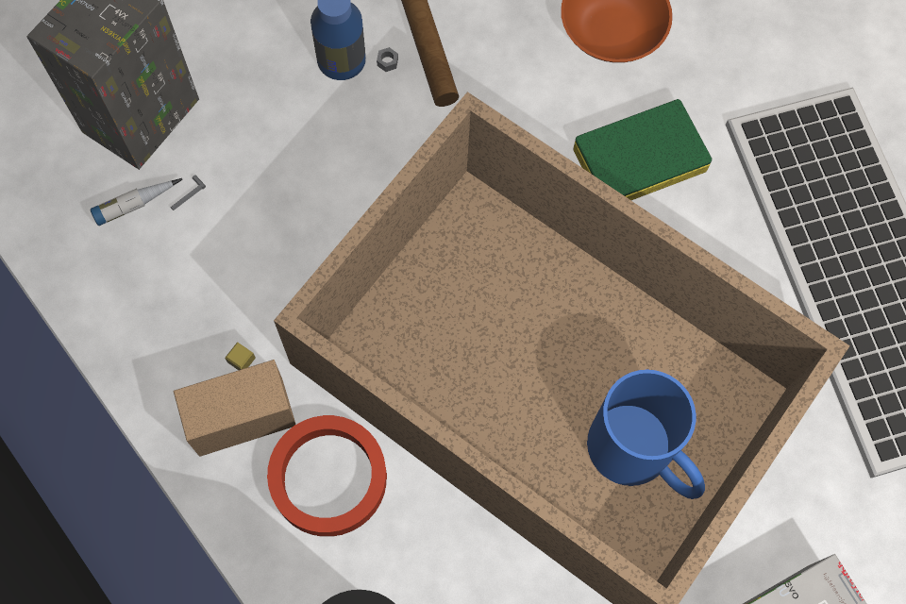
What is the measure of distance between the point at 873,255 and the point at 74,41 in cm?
72.4

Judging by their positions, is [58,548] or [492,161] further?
[58,548]

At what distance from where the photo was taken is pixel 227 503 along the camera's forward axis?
1029mm

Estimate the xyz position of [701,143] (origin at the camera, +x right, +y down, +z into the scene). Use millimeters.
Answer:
(233, -148, 1125)

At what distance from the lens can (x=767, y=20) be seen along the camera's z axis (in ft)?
3.940

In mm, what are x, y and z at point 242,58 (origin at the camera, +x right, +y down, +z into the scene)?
(-206, -238, 1176)

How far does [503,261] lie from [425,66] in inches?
8.22

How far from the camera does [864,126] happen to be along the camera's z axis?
1.146 meters

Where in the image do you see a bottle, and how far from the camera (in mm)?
(338,39), 1104 mm

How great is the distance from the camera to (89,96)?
40.32 inches

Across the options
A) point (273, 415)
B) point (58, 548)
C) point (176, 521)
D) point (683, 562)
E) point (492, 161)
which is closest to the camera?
point (683, 562)

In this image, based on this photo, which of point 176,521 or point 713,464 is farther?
point 176,521

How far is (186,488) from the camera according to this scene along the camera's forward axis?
103.2cm

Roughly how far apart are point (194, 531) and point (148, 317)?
200mm

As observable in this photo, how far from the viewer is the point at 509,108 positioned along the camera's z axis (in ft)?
3.814

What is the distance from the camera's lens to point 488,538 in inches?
40.25

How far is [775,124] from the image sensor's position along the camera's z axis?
114.2 centimetres

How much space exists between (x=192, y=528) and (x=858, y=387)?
590 mm
